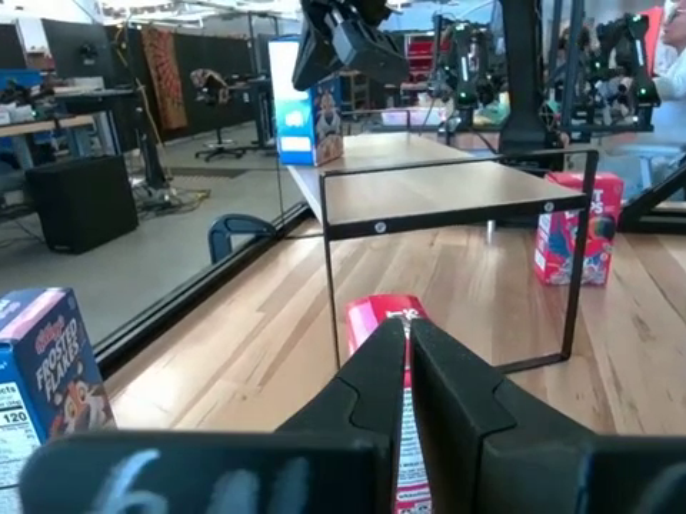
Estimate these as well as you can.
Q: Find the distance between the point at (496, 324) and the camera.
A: 0.4 m
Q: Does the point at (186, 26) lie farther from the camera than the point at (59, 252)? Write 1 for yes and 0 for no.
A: 1
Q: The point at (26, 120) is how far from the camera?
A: 2.9 m
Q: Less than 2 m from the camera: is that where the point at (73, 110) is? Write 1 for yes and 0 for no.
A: 0
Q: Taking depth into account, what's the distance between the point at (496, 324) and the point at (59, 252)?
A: 3.4 m
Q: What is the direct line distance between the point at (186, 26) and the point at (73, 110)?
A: 1.9 m
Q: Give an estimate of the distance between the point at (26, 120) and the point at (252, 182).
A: 2.1 m
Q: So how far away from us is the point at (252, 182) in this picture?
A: 4.7 m
